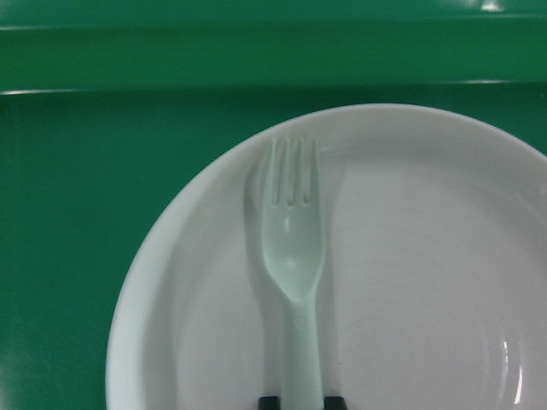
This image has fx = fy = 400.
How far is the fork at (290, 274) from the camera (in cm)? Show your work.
Actual size: about 1.9 cm
Edge pixels: (267, 274), (320, 274)
Size in the image = 320 - 267 = 53 px
Depth = focal length * actual size / size in the image = 400 * 1.9 / 53 = 14.3 cm
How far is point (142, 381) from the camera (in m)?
0.130
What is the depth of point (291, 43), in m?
0.138
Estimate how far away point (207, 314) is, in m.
0.140
